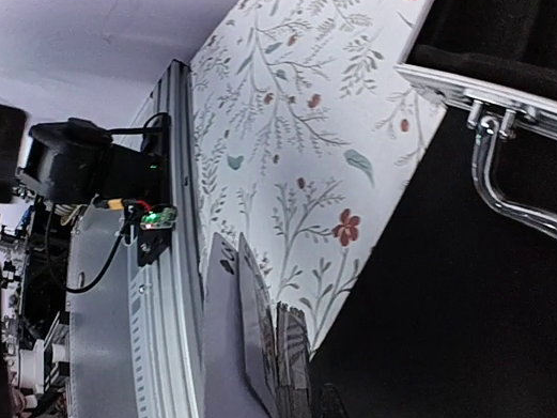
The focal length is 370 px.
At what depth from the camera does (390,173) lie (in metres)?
0.183

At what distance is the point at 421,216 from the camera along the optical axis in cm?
16.0

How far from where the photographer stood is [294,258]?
0.220 metres

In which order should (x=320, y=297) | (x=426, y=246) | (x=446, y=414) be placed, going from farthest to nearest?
(x=320, y=297) → (x=426, y=246) → (x=446, y=414)

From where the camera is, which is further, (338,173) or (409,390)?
(338,173)

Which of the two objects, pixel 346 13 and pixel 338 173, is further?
pixel 346 13

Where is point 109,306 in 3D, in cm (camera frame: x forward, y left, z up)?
(46.0, 23.6, -13.4)

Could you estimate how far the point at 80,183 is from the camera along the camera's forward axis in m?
0.336

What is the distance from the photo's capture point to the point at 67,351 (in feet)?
2.106

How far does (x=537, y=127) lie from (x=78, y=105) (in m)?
0.651

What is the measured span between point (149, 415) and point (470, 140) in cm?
36.3

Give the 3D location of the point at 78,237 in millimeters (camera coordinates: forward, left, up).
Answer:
(729, 446, -63)

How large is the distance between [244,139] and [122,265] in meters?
0.267

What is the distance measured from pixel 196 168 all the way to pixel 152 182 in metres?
0.076

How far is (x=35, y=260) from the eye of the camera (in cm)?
278.7

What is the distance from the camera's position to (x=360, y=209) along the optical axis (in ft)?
0.629

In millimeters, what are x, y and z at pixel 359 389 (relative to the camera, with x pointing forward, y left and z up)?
(159, -39, -88)

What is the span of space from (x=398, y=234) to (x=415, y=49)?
8.8cm

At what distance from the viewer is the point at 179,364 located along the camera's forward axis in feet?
0.958

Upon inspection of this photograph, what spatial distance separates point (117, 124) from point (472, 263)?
0.635 meters

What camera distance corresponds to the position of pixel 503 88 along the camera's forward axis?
11.2cm

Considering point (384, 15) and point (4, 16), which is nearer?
point (384, 15)

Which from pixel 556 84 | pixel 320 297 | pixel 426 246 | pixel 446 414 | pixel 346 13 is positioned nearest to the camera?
pixel 556 84
